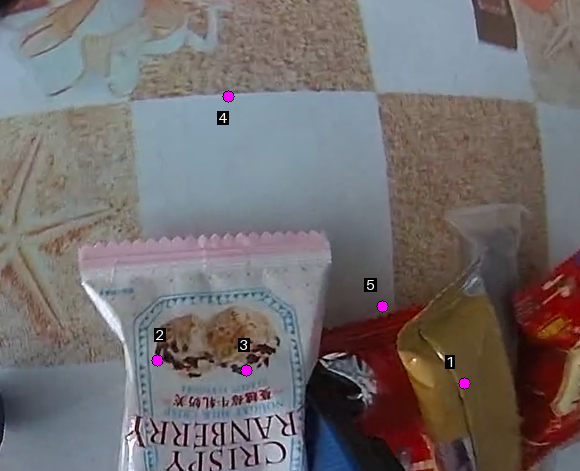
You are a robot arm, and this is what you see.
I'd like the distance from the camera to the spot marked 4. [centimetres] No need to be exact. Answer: 12
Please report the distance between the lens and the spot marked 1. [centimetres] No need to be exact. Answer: 10
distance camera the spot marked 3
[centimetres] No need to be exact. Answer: 10
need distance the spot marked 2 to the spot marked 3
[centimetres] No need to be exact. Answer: 2
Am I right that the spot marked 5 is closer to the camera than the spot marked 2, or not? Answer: nope
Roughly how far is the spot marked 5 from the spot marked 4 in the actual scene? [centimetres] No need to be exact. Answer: 7
